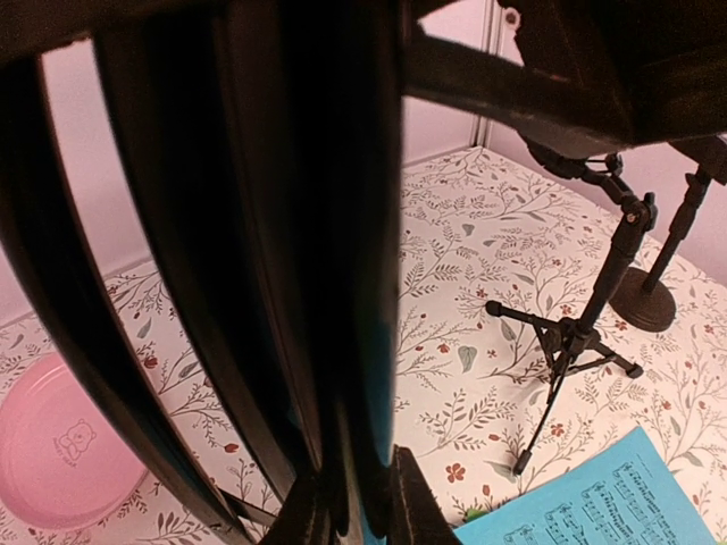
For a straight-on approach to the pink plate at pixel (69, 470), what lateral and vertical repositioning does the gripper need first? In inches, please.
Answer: left 10.2 / down 7.1
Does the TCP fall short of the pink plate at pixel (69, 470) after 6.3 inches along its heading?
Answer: no
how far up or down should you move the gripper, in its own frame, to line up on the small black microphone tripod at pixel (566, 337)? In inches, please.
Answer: down 3.7
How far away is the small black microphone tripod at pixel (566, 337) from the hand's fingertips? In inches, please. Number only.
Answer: 10.4
